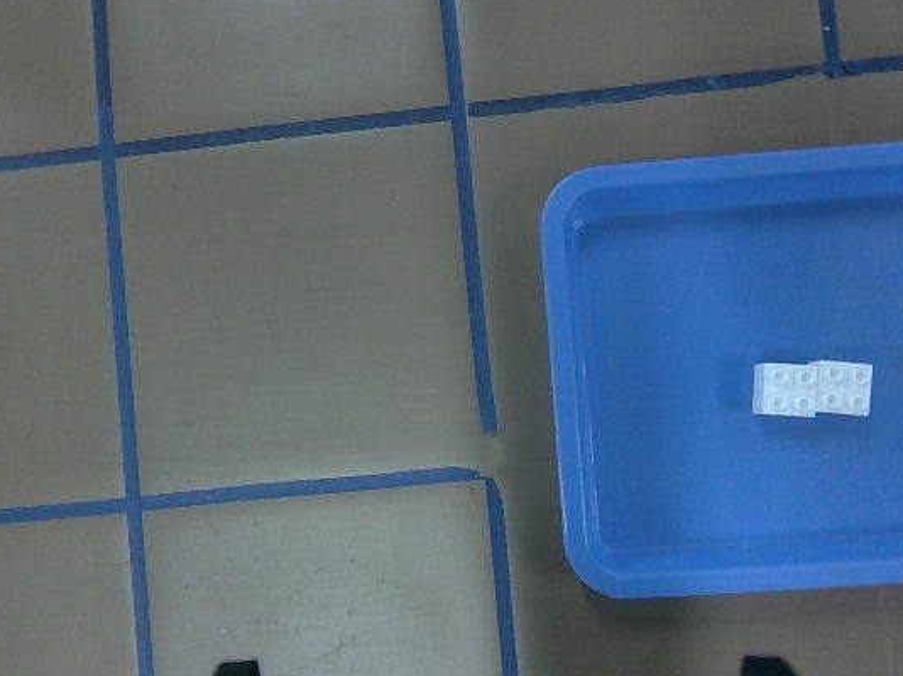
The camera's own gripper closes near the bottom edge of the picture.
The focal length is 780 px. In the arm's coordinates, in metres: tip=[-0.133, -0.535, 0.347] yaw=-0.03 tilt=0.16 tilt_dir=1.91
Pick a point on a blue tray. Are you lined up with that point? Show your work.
Blue tray: at (700, 269)
Spot straight below the gripper: (495, 497)
Offset right in the image ≈ 0.136 m
Offset up in the image ≈ 0.148 m
Image right, in the arm's axes = (cos(yaw), sin(yaw)) = (cos(-0.03), sin(-0.03)) = (1.000, -0.030)
Image up, in the arm's axes = (-sin(yaw), cos(yaw)) = (0.030, 1.000)
Move = offset right × image right + offset up × image up = 0.136 × (1.000, -0.030) + 0.148 × (0.030, 1.000) = (0.140, 0.144) m
Target = tip + move = (-0.133, -0.535) + (0.140, 0.144) = (0.007, -0.391) m
Distance to move = √(0.140² + 0.144²) = 0.201 m
Lined up (within 0.02 m)? 0.201 ≥ 0.02, so no
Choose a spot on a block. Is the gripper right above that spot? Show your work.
Block: at (783, 391)
Spot straight below the gripper: (495, 497)
Offset right in the image ≈ 0.180 m
Offset up in the image ≈ 0.067 m
Image right, in the arm's axes = (cos(yaw), sin(yaw)) = (cos(-0.03), sin(-0.03)) = (1.000, -0.030)
Image up, in the arm's axes = (-sin(yaw), cos(yaw)) = (0.030, 1.000)
Move = offset right × image right + offset up × image up = 0.180 × (1.000, -0.030) + 0.067 × (0.030, 1.000) = (0.182, 0.062) m
Target = tip + move = (-0.133, -0.535) + (0.182, 0.062) = (0.049, -0.473) m
Distance to move = √(0.182² + 0.062²) = 0.192 m
Lined up (within 0.02 m)? 0.192 ≥ 0.02, so no
